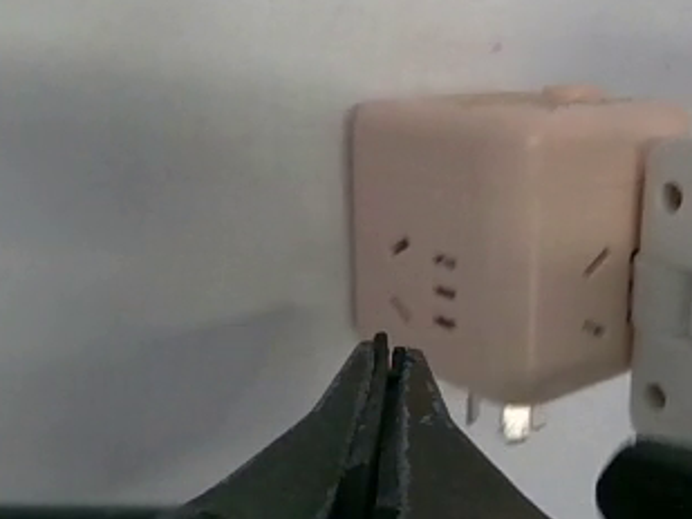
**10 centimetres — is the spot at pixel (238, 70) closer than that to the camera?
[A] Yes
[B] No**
B

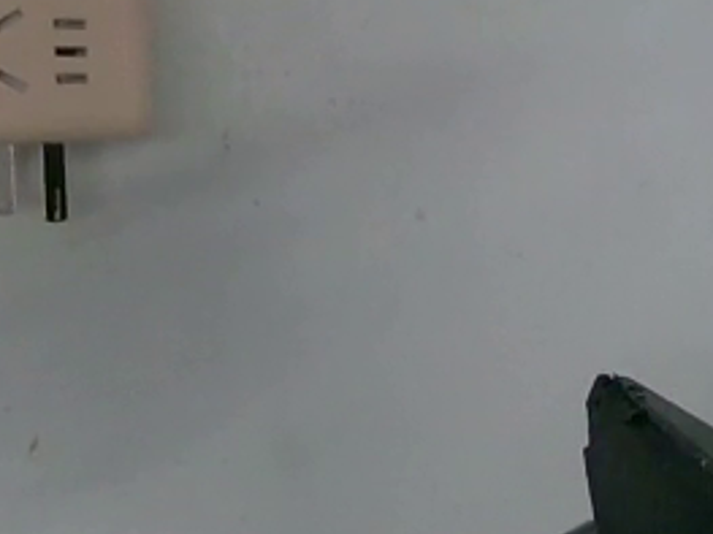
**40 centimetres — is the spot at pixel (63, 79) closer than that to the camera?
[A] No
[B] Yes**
B

